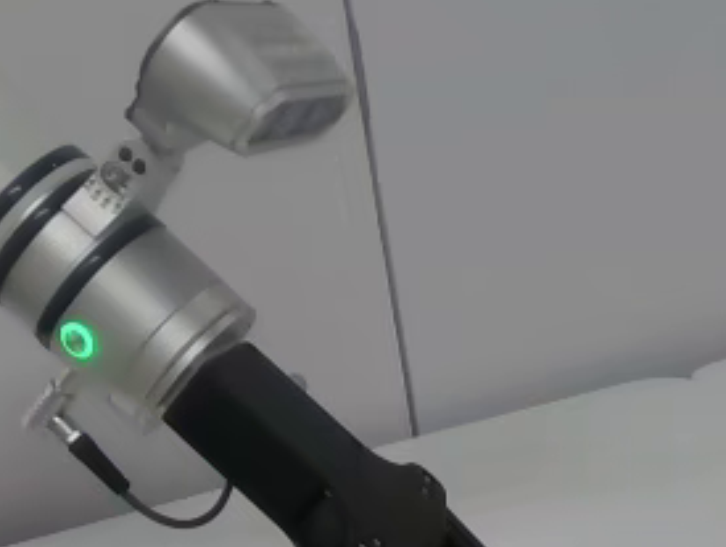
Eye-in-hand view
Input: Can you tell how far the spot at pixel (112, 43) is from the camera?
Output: about 83 centimeters
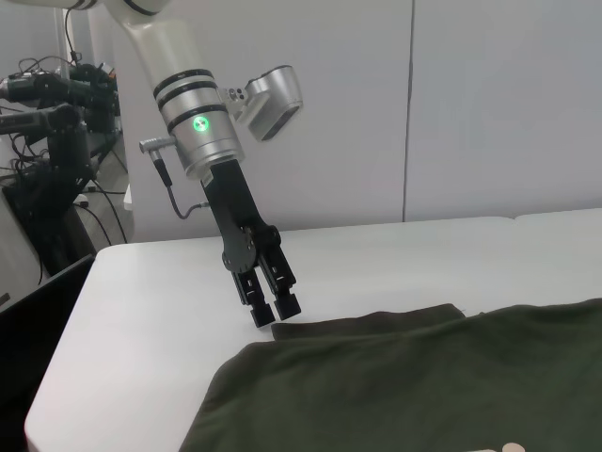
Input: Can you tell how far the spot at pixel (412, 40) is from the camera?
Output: about 78 centimeters
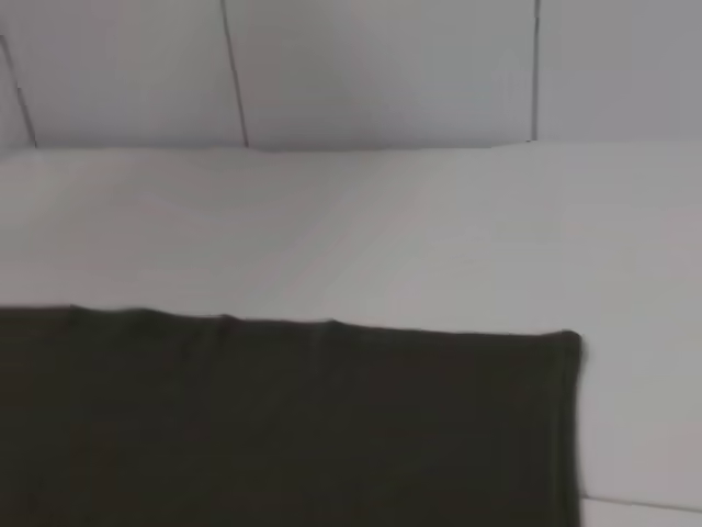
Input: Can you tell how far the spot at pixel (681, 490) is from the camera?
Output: about 31 centimeters
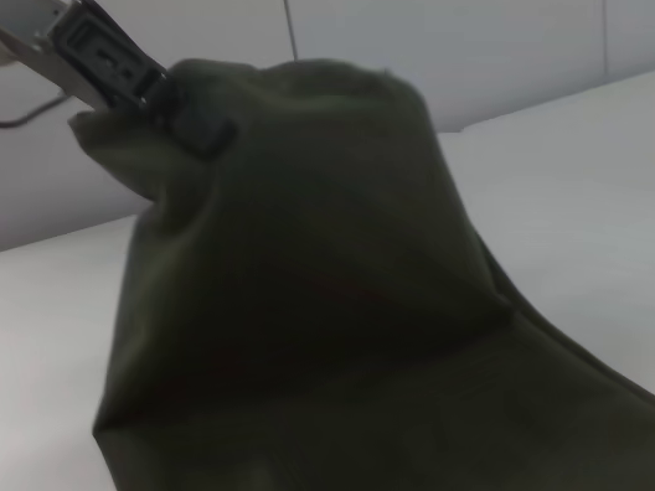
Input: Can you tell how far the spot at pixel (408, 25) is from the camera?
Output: about 79 centimeters
